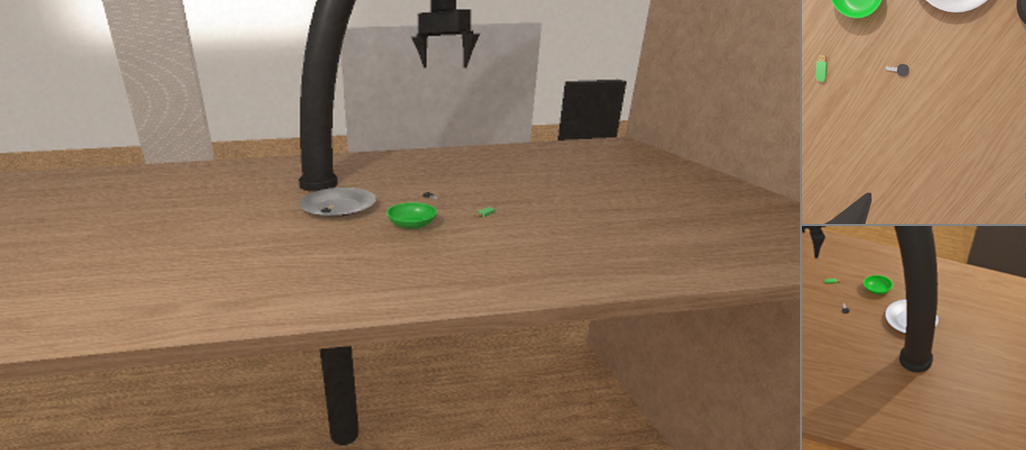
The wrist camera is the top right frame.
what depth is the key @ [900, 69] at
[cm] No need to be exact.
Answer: 38 cm
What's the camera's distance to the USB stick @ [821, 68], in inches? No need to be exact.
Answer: 15 in
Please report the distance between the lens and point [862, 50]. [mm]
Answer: 379 mm
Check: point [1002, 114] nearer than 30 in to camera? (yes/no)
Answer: Yes
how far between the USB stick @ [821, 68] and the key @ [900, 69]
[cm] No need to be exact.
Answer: 14 cm
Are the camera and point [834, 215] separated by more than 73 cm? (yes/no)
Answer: No
